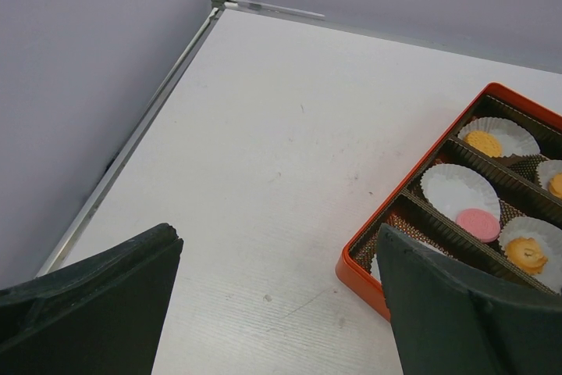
[request] Gripper shoves the pink cookie sideways, camera view: which way does it go, right or left?
(A) left
(B) right
[reply] (B)
[request] Should the operator aim the camera further left or right to push the paper cup out of the frame sooner?
(A) right
(B) left
[reply] (B)
